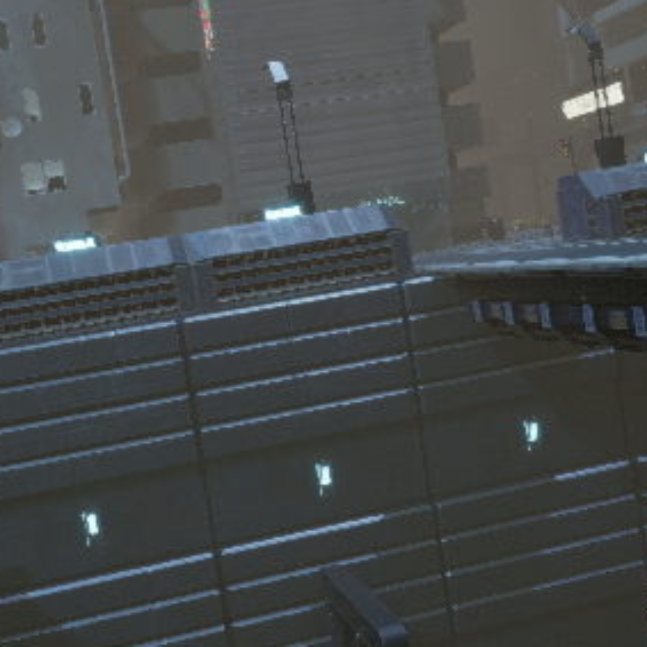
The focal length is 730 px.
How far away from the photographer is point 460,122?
120 ft

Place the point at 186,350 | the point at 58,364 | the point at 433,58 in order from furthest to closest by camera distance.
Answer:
1. the point at 433,58
2. the point at 186,350
3. the point at 58,364

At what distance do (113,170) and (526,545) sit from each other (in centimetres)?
2015

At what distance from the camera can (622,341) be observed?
53.5 feet

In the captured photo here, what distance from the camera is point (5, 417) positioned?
16.7m

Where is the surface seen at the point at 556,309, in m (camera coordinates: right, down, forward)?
(4.83, -0.37, 17.50)

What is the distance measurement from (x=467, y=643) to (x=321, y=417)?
760 centimetres

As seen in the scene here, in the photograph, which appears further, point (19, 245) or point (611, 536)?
point (19, 245)

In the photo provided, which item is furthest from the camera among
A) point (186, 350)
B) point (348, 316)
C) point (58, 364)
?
point (348, 316)

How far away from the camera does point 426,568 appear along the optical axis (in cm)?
2086

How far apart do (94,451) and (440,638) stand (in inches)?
418

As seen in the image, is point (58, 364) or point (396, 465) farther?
point (396, 465)

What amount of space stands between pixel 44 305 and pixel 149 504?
5712 millimetres

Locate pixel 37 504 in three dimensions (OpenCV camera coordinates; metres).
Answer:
(-7.12, 4.48, 17.28)

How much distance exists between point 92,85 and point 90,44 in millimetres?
1722

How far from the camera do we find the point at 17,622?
17053mm

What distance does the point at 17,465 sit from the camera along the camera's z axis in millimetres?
16895

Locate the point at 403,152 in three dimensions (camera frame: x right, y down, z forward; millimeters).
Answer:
(3065, -7374, 32229)

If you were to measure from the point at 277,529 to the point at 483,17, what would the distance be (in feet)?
171

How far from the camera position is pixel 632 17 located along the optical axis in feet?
163

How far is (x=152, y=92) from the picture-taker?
1225 inches

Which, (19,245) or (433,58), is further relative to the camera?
(433,58)

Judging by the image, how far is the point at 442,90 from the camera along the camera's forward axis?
36623 millimetres
